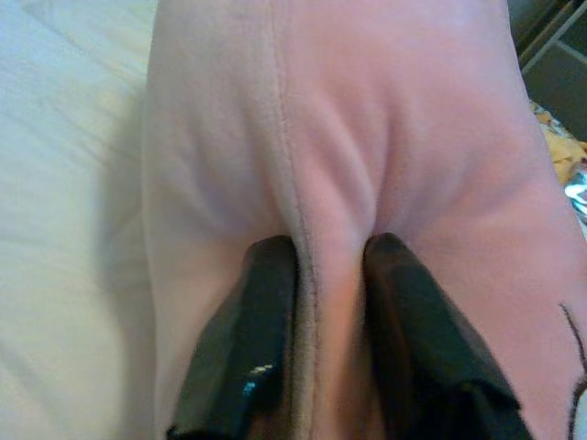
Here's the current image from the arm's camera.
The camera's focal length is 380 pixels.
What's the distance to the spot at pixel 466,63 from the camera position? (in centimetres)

Approximately 9.9 centimetres.

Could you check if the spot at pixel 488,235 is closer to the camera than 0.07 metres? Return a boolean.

False

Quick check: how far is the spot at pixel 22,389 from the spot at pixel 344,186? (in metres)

Approximately 0.139 metres.

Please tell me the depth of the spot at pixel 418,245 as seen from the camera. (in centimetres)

Approximately 10.2 centimetres.

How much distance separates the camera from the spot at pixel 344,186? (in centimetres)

Approximately 8.5 centimetres.

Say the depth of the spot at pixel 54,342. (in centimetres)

Approximately 14.6 centimetres.

